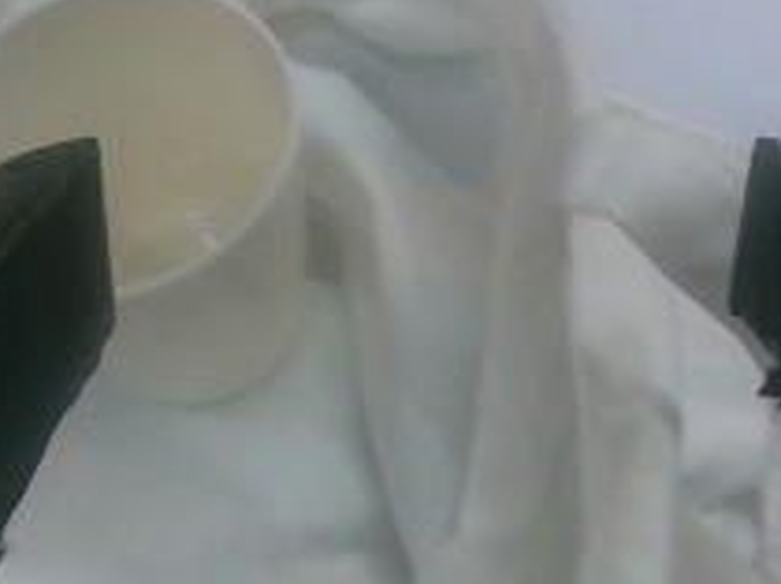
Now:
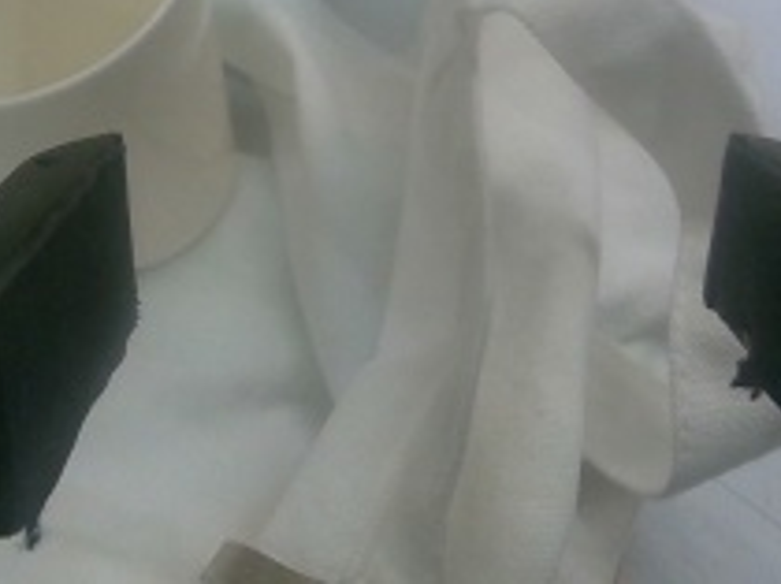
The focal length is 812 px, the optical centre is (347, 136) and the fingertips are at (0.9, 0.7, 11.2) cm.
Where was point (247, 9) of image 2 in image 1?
[329, 146]
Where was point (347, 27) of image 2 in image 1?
[422, 160]
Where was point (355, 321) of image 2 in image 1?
[434, 482]
